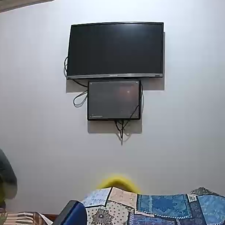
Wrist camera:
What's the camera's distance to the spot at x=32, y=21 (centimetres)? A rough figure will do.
187 centimetres

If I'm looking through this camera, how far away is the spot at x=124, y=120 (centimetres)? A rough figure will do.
174 centimetres

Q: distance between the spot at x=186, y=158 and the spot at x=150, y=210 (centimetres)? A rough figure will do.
83 centimetres

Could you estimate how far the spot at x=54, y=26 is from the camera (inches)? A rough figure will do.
72 inches

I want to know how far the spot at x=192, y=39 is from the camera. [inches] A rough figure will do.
67 inches

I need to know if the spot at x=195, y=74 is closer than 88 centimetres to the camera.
No

